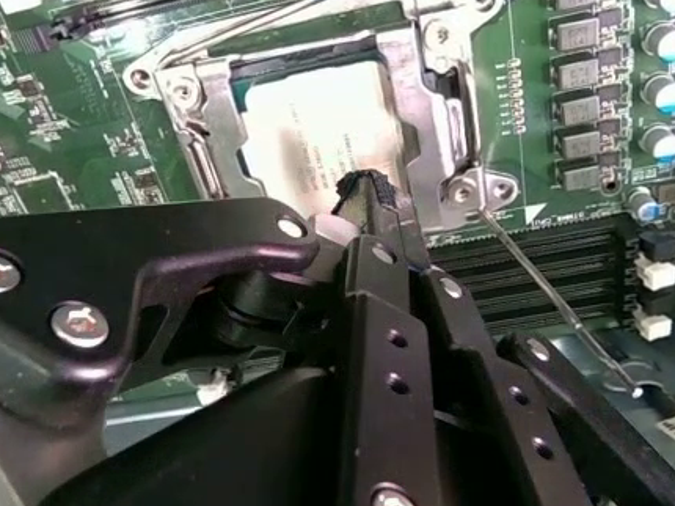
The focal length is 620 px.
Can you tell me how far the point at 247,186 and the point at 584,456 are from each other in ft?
0.384

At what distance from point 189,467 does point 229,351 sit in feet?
0.142

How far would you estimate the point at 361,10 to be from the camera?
16.1cm

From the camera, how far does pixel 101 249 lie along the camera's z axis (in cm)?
8.6

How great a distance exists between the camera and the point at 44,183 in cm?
19.2

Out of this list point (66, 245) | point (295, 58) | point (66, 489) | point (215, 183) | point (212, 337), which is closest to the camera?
point (66, 489)

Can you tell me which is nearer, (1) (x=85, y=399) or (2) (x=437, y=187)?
(1) (x=85, y=399)

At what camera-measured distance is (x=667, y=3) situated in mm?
152

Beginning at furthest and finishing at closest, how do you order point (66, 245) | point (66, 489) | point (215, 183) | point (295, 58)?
point (215, 183)
point (295, 58)
point (66, 245)
point (66, 489)

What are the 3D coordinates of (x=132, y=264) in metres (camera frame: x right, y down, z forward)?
(-0.029, 0.002, 0.086)

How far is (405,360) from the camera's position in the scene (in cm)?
9.1

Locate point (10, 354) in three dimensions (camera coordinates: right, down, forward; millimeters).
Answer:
(-36, 11, 67)

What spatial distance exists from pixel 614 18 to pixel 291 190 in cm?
9.8

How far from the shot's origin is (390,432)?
2.96 inches

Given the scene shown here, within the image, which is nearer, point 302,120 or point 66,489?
point 66,489

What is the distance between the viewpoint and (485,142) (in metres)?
0.182

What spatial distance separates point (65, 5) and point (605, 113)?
0.487 ft

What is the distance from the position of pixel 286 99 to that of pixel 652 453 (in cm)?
11.8

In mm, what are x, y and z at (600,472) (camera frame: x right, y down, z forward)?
(44, 36, 103)

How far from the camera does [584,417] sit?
10.8 centimetres

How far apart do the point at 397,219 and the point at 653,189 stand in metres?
0.095

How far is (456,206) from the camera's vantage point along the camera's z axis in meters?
0.189

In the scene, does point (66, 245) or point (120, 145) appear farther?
point (120, 145)
